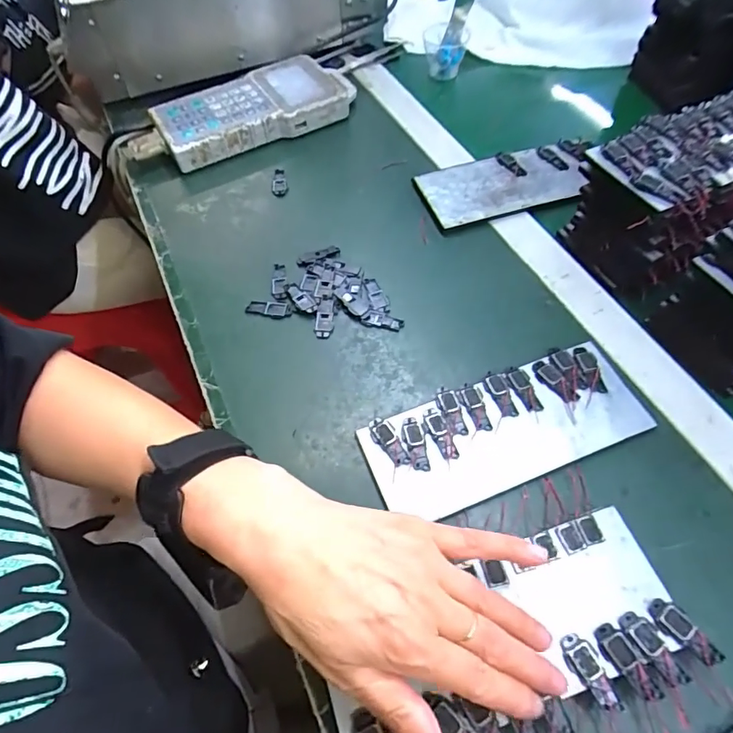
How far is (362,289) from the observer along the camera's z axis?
42.7 cm

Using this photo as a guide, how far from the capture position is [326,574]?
234 mm

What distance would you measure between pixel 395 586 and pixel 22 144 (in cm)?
65.5

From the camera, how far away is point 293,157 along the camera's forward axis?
0.54 meters

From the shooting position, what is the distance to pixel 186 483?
25.4 centimetres

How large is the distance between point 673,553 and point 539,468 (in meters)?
0.09

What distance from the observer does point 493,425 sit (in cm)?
35.4

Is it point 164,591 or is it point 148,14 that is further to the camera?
point 148,14

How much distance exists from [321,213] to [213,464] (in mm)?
310

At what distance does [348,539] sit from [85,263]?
659mm

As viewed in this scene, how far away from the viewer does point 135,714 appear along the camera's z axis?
0.757 feet

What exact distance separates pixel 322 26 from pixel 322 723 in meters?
0.71

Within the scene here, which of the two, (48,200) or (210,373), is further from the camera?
(48,200)

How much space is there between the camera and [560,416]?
35.4 centimetres

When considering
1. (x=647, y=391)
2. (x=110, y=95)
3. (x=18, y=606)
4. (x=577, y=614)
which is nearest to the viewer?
(x=18, y=606)

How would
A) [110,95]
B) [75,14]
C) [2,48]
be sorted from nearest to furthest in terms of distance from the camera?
[75,14] → [110,95] → [2,48]

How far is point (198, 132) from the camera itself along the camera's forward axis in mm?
507

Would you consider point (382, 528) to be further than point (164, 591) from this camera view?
No

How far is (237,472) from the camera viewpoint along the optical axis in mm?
264

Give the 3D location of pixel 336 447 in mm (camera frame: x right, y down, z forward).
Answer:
(-22, 59, 355)

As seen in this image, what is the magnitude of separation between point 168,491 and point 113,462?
0.193 feet

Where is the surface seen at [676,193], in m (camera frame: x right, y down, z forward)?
(0.223, -0.125, 0.352)

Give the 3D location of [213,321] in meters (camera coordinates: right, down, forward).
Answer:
(-0.131, -0.039, 0.419)
